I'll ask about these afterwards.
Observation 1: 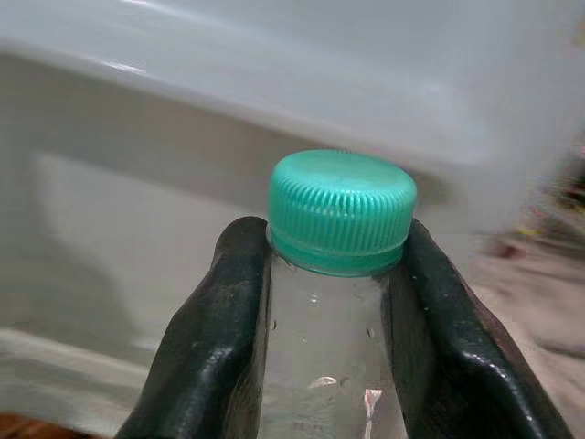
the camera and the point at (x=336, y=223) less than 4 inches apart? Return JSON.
{"result": true}
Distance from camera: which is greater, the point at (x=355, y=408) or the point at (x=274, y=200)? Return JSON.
{"result": "point at (x=355, y=408)"}
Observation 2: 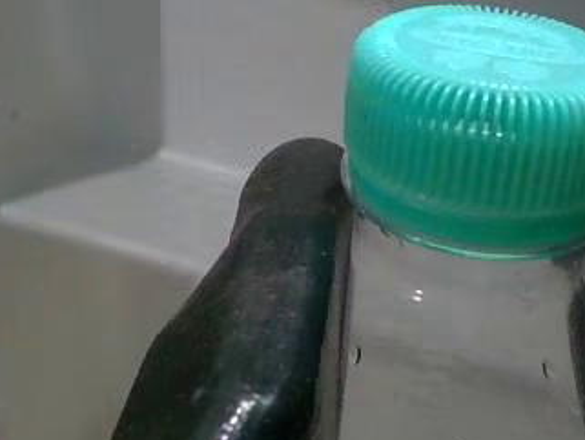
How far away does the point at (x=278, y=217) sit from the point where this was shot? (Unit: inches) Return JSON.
{"result_in": 2.9}
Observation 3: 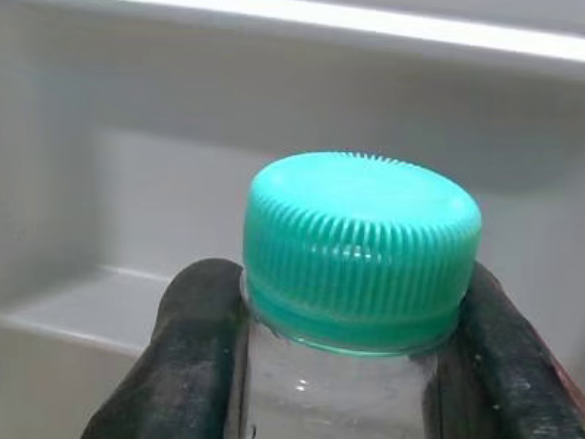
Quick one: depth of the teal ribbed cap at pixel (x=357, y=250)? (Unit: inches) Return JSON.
{"result_in": 2.6}
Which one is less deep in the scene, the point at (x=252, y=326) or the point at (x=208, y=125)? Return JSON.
{"result": "point at (x=252, y=326)"}
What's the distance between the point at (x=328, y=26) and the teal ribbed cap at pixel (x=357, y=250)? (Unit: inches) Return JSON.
{"result_in": 7.5}
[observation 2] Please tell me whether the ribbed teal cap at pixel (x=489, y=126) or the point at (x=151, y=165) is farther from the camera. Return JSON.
{"result": "point at (x=151, y=165)"}
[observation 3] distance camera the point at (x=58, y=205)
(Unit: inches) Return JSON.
{"result_in": 14.6}
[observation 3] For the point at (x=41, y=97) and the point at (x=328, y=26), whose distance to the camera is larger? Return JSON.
{"result": "point at (x=41, y=97)"}
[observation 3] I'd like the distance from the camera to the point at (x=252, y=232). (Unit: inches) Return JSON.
{"result_in": 3.0}
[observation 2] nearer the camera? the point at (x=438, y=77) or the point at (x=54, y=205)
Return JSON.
{"result": "point at (x=438, y=77)"}
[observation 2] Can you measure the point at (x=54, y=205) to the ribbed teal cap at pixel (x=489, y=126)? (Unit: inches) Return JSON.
{"result_in": 12.4}
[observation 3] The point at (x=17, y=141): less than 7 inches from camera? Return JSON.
{"result": false}
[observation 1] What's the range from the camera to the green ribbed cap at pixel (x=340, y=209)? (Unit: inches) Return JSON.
{"result_in": 2.6}
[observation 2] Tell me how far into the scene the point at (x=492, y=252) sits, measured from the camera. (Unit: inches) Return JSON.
{"result_in": 2.8}
